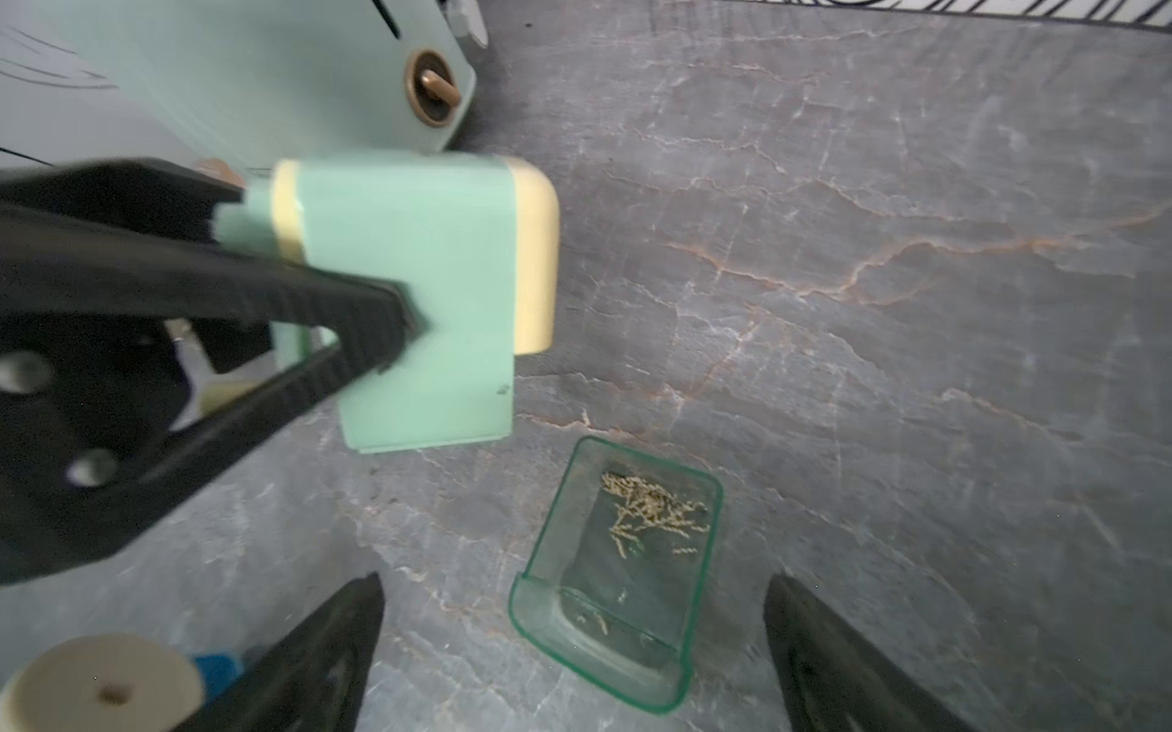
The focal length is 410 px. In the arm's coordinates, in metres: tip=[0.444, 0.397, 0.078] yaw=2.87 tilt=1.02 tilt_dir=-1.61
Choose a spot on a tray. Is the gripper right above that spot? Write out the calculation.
Tray: at (563, 552)
Spot straight below the gripper: (637, 604)
Gap right in the image: about -0.027 m
Gap up in the image: about 0.016 m
Image right, in the arm's axes = (cos(yaw), sin(yaw)) = (cos(2.87), sin(2.87)) = (-0.963, 0.268)
Image up, in the arm's axes = (-sin(yaw), cos(yaw)) = (-0.268, -0.963)
Move = gap right * image right + gap up * image up = -0.027 * (-0.963, 0.268) + 0.016 * (-0.268, -0.963) = (0.022, -0.023) m
New position = tip + move = (0.444, 0.397) + (0.022, -0.023) = (0.466, 0.374) m
Distance to move = sqrt(0.022^2 + (-0.023)^2) = 0.032 m
Lined up (within 0.02 m)? 0.032 >= 0.02, so no
